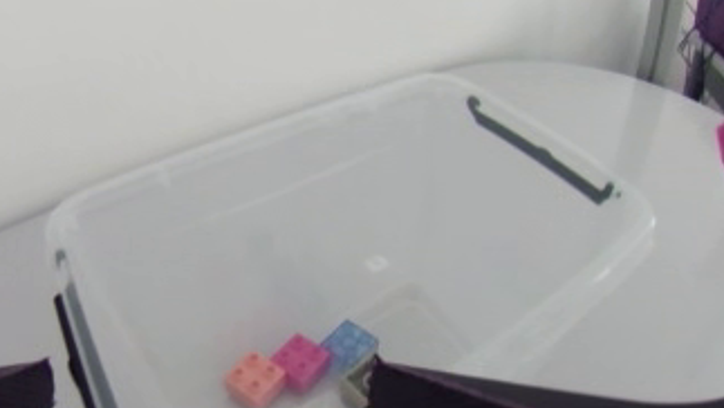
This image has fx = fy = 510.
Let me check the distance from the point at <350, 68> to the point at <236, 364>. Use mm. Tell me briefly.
463 mm or so.

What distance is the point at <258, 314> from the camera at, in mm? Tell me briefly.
Approximately 369 mm.

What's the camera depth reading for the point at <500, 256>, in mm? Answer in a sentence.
That's 378 mm.

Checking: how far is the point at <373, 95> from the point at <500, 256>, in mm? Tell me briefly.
Somewhere around 153 mm.

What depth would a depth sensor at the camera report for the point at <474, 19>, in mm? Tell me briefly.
808 mm.

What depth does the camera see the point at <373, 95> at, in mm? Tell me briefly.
About 333 mm from the camera.

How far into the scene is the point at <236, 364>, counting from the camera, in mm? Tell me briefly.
349 mm from the camera.

